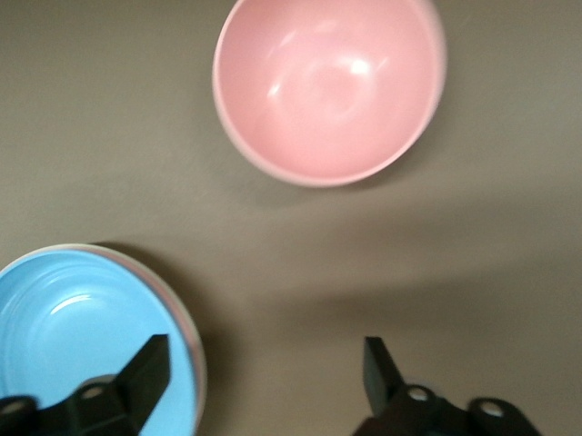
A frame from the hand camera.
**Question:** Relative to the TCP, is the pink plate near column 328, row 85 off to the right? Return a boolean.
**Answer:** true

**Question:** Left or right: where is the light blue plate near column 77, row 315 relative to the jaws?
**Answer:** left

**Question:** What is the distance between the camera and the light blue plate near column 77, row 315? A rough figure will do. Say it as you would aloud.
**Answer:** twenty-nine centimetres

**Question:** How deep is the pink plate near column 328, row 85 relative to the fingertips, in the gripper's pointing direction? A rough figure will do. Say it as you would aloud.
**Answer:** eleven centimetres

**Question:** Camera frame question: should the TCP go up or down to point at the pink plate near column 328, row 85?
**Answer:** up

